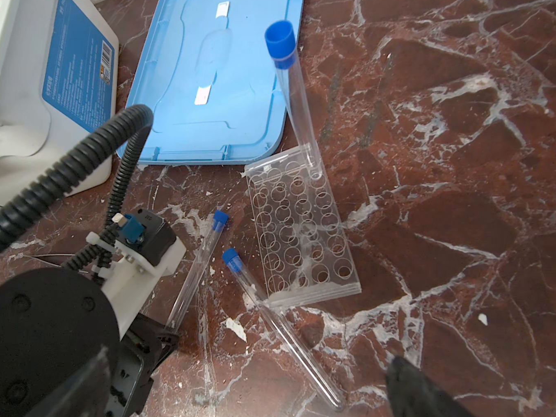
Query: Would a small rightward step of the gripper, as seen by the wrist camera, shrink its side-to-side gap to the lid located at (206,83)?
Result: no
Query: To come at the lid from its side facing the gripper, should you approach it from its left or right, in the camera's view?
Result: right
